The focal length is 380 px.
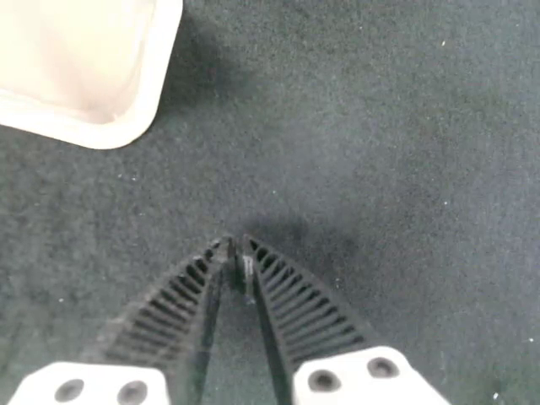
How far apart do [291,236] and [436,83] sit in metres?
0.090

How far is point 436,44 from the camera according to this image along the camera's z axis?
0.163 metres

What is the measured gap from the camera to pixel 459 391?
15.7 centimetres

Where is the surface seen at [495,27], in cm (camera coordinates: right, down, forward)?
(9.5, -7.9, 17.1)

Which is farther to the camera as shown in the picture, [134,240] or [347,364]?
[134,240]

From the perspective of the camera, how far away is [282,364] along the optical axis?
83 mm

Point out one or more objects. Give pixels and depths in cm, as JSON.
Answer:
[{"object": "beige slotted plastic basket", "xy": [84, 67], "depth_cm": 12.7}]

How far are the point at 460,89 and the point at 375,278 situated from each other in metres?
0.089

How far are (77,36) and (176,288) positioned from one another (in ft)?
0.298

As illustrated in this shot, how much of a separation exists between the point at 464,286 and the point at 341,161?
7.4cm

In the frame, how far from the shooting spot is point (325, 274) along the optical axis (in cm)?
14.6

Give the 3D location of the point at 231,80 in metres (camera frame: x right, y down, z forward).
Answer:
(-0.020, -0.045, 0.142)

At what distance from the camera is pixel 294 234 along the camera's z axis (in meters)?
0.144

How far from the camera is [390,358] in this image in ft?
0.262

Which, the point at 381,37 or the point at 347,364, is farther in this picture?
the point at 381,37

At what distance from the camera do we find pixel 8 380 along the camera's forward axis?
0.119 metres

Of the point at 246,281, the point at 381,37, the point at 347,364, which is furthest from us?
the point at 381,37

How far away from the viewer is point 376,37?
0.514 ft
